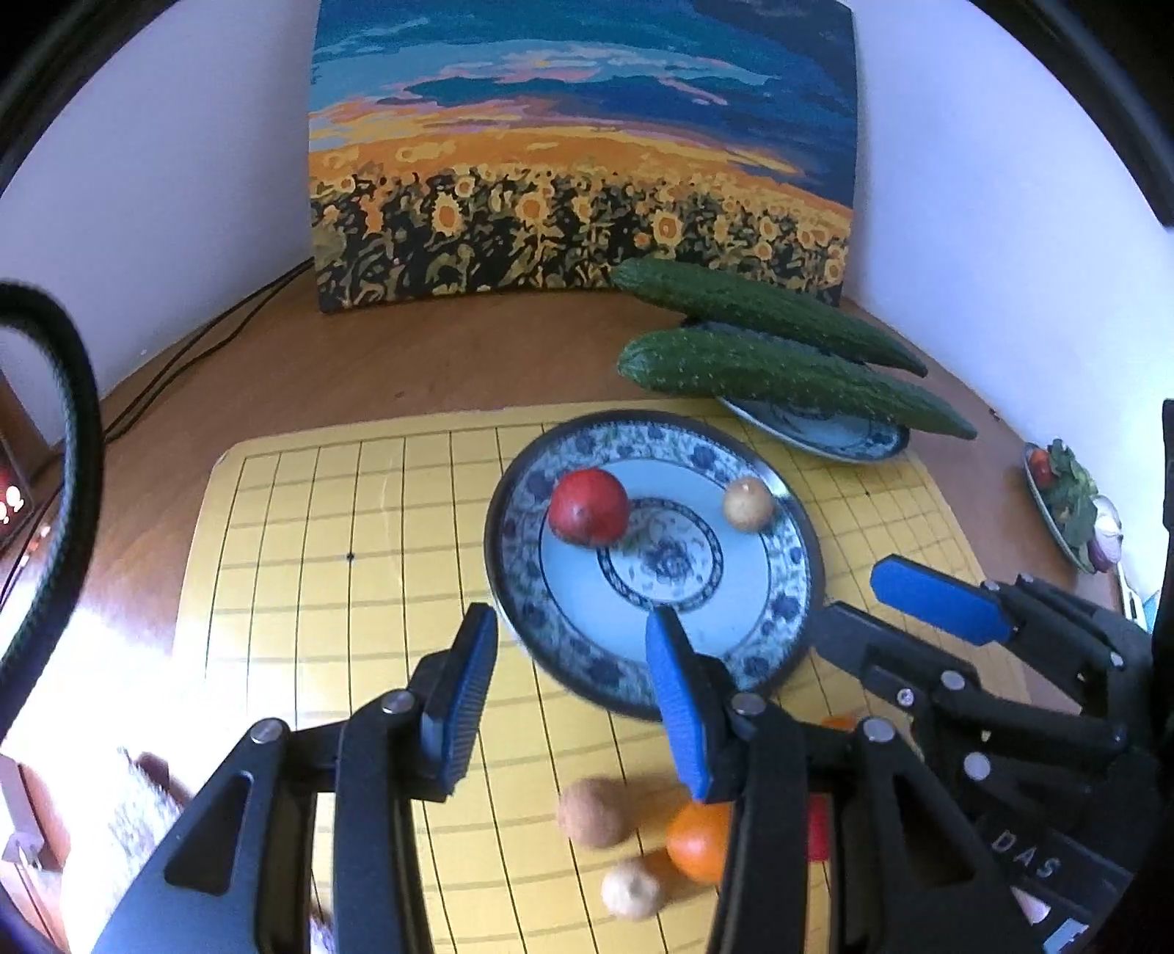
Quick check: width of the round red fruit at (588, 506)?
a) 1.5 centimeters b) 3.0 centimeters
b
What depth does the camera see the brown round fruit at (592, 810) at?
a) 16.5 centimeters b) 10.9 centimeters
b
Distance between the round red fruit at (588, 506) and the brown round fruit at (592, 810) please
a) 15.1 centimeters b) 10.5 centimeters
b
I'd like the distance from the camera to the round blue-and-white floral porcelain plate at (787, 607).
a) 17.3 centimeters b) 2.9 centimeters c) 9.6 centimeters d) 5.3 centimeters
a
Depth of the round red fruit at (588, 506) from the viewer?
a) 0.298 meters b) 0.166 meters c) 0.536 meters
b
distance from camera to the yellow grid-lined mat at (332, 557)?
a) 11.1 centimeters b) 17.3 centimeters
b
